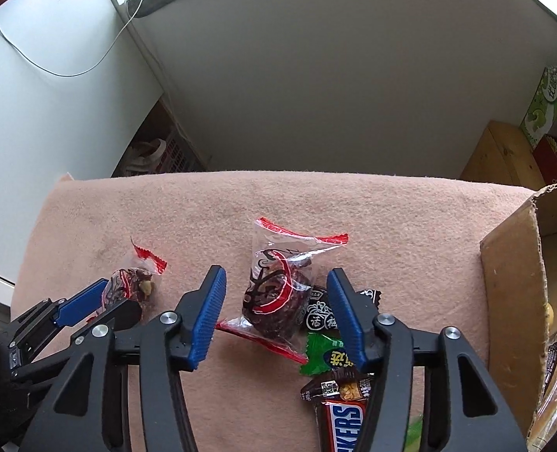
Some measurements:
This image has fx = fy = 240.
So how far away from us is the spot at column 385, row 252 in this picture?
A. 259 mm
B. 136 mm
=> B. 136 mm
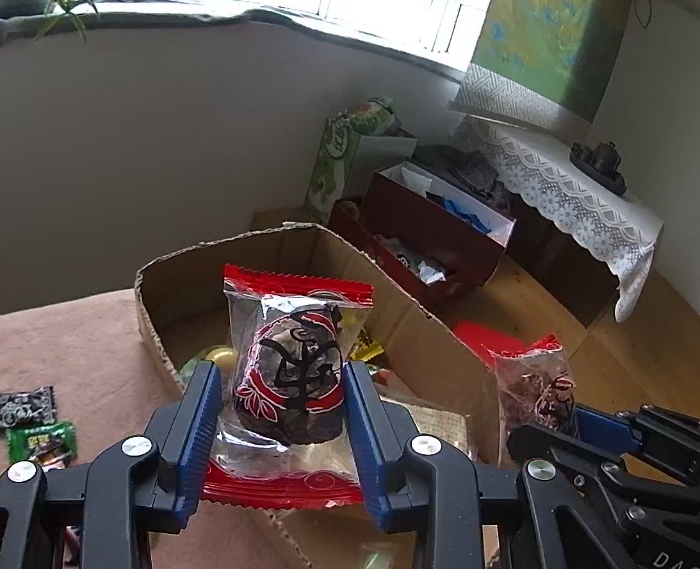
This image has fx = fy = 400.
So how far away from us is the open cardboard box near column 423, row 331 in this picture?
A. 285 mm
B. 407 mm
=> A. 285 mm
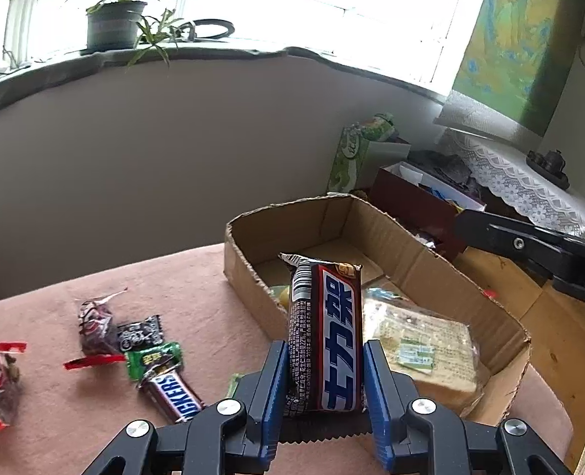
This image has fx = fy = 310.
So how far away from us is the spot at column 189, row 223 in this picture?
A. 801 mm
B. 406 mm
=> A. 801 mm
